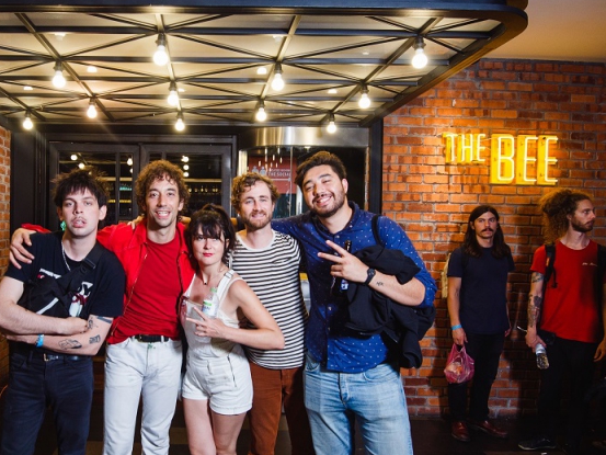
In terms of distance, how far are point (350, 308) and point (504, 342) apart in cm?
326

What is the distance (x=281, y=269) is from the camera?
8.50ft

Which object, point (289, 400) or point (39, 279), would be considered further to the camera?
point (289, 400)

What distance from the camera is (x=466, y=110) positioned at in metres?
5.18

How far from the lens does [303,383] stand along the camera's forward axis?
2708 millimetres

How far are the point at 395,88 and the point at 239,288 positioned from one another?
2.56m

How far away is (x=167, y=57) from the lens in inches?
121

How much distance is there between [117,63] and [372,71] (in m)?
1.83

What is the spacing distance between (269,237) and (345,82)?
1879mm

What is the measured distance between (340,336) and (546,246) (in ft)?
9.57

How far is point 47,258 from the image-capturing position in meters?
2.15

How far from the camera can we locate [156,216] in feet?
8.01

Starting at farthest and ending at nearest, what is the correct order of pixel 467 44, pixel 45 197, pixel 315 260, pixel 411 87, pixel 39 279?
pixel 45 197 > pixel 411 87 > pixel 467 44 > pixel 315 260 > pixel 39 279

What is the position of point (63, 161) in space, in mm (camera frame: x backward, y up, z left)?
(-5110, 730, 2635)

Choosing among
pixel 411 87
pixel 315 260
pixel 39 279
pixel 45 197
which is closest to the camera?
pixel 39 279

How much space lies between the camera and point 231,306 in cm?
231

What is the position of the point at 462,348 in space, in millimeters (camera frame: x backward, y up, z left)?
(-4310, -971, -1230)

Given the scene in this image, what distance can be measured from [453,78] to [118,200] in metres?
3.55

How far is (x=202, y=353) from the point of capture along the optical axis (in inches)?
91.0

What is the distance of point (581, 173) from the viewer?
541 cm

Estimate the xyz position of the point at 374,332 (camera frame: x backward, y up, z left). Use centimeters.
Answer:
(-234, -47, -30)

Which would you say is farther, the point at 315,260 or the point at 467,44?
the point at 467,44
